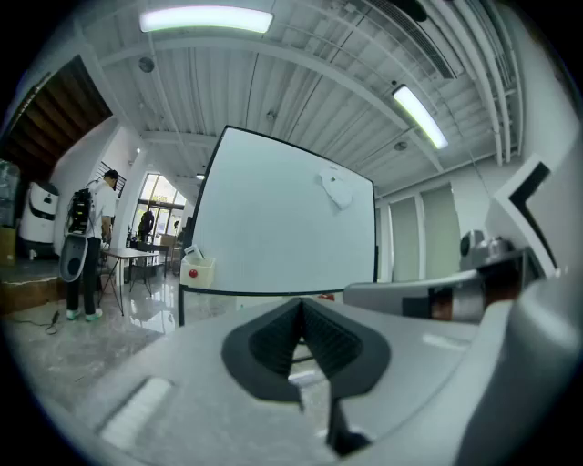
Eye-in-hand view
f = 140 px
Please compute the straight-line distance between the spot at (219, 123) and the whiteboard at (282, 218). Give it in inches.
78.4 inches
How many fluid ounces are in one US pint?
16 fluid ounces
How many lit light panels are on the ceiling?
Two
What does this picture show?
It shows a robot gripper's view of a pale work surface in a large room, with a big white board behind it and a person off to the left.
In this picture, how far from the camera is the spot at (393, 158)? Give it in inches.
74.2 inches
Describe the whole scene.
A wide, round-edged view shows a bright indoor workspace with a white ceiling, exposed beams and a shiny grey floor. A large white board with a dark frame stands in the middle, and a person with a dark backpack stands on the left. Black gripper jaws are in front of a pale surface at the bottom.
